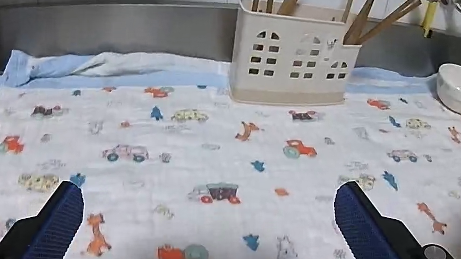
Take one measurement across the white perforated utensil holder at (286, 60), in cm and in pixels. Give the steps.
True size ≈ 15.5 cm
Opposite edges: (291, 104), (299, 5)
Size in the image = √((299 − 291)² + (104 − 5)²) = 99 px
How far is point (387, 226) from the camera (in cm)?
8.1
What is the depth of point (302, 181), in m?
0.36
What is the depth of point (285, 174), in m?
0.37
